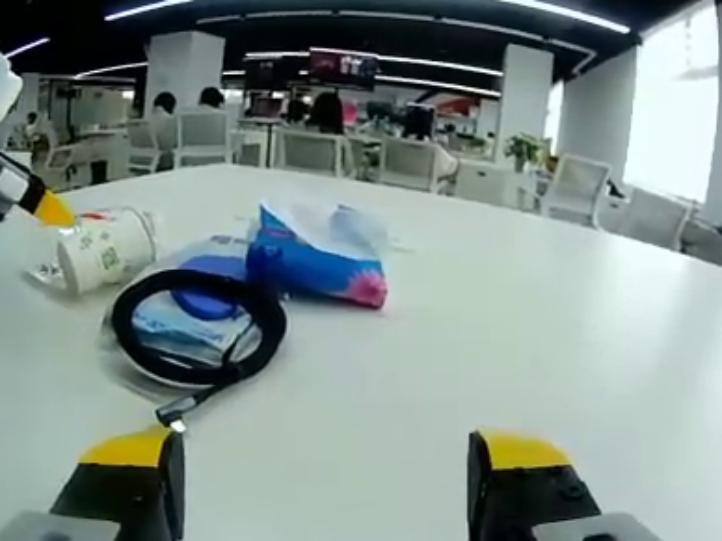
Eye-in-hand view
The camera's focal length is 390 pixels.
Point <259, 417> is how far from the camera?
0.22 meters.
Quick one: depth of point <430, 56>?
It's roughly 4.59 meters from the lens.
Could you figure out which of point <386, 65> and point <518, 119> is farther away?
Point <386, 65>, by depth.
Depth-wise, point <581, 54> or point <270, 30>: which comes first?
It's point <581, 54>.
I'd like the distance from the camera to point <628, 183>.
Point <628, 183> sits about 2.42 meters away.
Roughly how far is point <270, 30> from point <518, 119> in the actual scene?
It's about 3.34 meters.
